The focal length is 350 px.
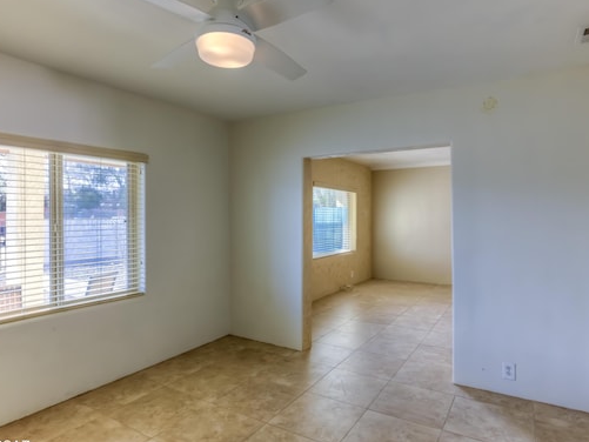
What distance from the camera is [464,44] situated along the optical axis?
2199mm

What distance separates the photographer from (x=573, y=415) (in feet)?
8.06

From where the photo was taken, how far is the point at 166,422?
8.11 feet

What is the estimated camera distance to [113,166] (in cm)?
313

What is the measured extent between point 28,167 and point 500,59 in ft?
11.3

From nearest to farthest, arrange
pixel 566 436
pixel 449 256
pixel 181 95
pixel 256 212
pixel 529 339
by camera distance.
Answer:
pixel 566 436, pixel 529 339, pixel 181 95, pixel 256 212, pixel 449 256

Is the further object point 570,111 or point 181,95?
point 181,95

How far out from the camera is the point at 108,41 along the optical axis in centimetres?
225

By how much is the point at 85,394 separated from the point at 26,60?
256cm

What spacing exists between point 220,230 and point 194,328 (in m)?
1.11

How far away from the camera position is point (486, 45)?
2209 mm

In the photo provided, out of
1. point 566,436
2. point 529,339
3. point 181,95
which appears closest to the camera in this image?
point 566,436

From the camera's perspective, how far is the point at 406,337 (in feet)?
13.5

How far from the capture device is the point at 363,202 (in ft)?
25.0

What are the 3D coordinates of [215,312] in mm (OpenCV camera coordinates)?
(-907, 1054, 4100)

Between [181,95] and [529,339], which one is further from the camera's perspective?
[181,95]

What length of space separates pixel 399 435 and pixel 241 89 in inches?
114

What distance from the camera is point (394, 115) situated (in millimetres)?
3192

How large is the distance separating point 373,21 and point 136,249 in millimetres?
2737

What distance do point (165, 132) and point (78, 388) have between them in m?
2.34

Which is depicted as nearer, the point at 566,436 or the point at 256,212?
the point at 566,436

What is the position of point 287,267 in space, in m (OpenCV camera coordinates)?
(-0.07, 0.50, 3.83)

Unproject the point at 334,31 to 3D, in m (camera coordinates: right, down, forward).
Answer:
(0.24, -1.13, 2.08)
